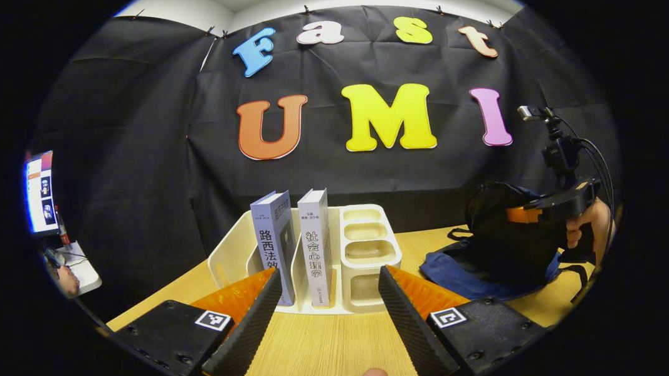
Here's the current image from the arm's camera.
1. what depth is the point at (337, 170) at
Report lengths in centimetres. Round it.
~72 centimetres.
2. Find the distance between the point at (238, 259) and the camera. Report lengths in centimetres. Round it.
~40 centimetres.
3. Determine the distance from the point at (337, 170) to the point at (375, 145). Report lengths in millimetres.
~174 millimetres.
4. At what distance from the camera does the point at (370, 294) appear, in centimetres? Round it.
~29 centimetres.
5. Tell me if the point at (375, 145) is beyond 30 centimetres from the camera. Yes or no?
Yes.
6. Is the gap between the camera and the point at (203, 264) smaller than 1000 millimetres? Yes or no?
Yes.
